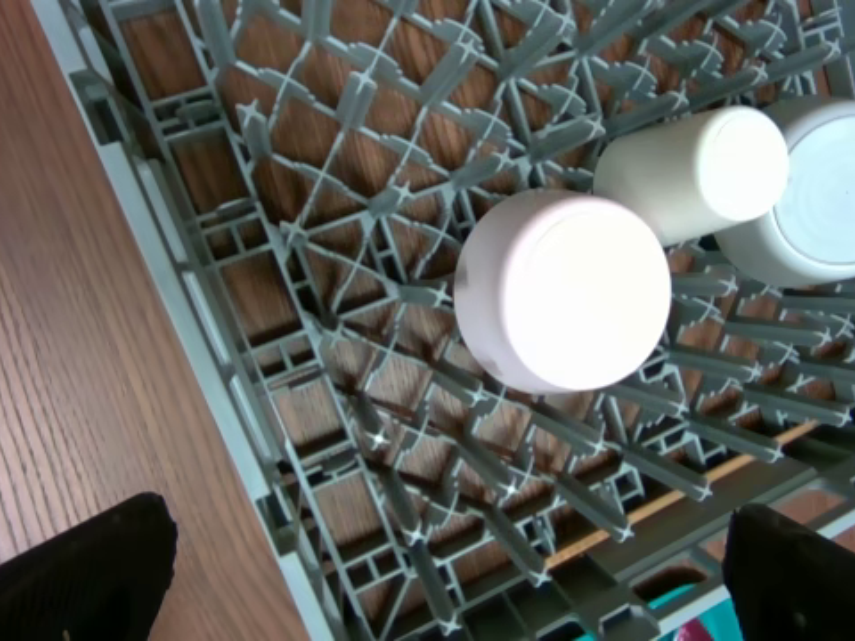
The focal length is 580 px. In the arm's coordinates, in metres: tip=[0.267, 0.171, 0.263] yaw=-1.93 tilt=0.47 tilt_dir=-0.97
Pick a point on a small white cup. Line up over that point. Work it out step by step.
Small white cup: pixel (692, 170)
Going straight down, the gripper lands at: (327, 346)
Gap right in the image ≈ 0.171 m
Gap up in the image ≈ 0.095 m
Image right, in the arm's axes = (cos(yaw), sin(yaw)) = (cos(-1.93), sin(-1.93)) = (-0.352, -0.936)
Image up, in the arm's axes = (-sin(yaw), cos(yaw)) = (0.936, -0.352)
Move = gap right · image right + gap up · image up = 0.171 · (-0.352, -0.936) + 0.095 · (0.936, -0.352) = (0.029, -0.193) m
New position = tip + move = (0.267, 0.171) + (0.029, -0.193) = (0.296, -0.022) m
Length of the move = √(0.029² + (-0.193)²) = 0.195 m
Lined up already (within 0.02 m)? 0.195 ≥ 0.02, so no
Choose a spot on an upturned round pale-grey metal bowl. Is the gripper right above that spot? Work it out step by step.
Upturned round pale-grey metal bowl: pixel (843, 186)
Going straight down, the gripper lands at: (327, 346)
Gap right in the image ≈ 0.275 m
Gap up in the image ≈ 0.094 m
Image right, in the arm's axes = (cos(yaw), sin(yaw)) = (cos(-1.93), sin(-1.93)) = (-0.352, -0.936)
Image up, in the arm's axes = (-sin(yaw), cos(yaw)) = (0.936, -0.352)
Move = gap right · image right + gap up · image up = 0.275 · (-0.352, -0.936) + 0.094 · (0.936, -0.352) = (-0.009, -0.290) m
New position = tip + move = (0.267, 0.171) + (-0.009, -0.290) = (0.258, -0.119) m
Length of the move = √((-0.009)² + (-0.290)²) = 0.290 m
Lined up (within 0.02 m)? 0.290 ≥ 0.02, so no
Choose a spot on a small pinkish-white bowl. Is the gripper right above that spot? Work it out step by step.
Small pinkish-white bowl: pixel (561, 289)
Going straight down, the gripper lands at: (327, 346)
Gap right in the image ≈ 0.108 m
Gap up in the image ≈ 0.035 m
Image right, in the arm's axes = (cos(yaw), sin(yaw)) = (cos(-1.93), sin(-1.93)) = (-0.352, -0.936)
Image up, in the arm's axes = (-sin(yaw), cos(yaw)) = (0.936, -0.352)
Move = gap right · image right + gap up · image up = 0.108 · (-0.352, -0.936) + 0.035 · (0.936, -0.352) = (-0.005, -0.113) m
New position = tip + move = (0.267, 0.171) + (-0.005, -0.113) = (0.262, 0.058) m
Length of the move = √((-0.005)² + (-0.113)²) = 0.113 m
Lined up (within 0.02 m)? 0.113 ≥ 0.02, so no
